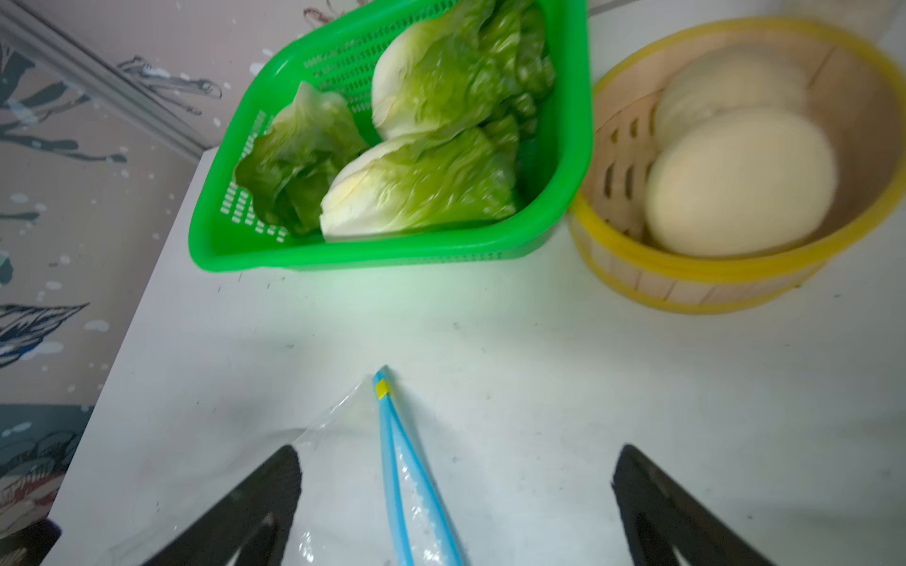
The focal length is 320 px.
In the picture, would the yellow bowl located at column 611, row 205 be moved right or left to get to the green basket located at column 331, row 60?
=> Left.
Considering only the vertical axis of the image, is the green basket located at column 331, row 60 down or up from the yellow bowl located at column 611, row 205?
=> Up.
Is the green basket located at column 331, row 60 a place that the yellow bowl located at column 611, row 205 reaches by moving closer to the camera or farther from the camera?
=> Farther.
